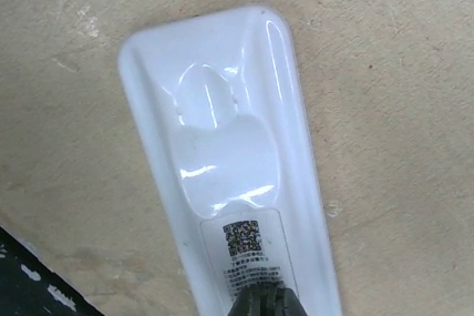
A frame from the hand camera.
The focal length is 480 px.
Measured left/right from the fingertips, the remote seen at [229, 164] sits 0.4 inches left.
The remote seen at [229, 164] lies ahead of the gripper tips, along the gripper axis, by 0.8 inches.
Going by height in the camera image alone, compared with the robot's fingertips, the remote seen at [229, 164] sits higher.
